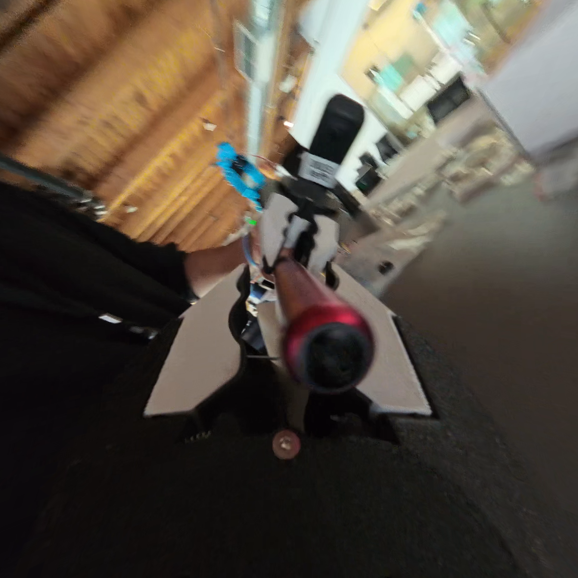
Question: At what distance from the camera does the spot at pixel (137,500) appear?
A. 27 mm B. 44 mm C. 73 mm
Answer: B

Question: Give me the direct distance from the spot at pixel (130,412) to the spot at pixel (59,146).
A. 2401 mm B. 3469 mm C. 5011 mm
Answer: B

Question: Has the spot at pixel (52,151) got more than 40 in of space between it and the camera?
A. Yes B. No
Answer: A

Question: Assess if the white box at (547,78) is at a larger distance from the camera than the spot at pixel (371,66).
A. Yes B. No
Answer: B

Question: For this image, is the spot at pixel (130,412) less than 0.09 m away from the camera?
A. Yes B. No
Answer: A

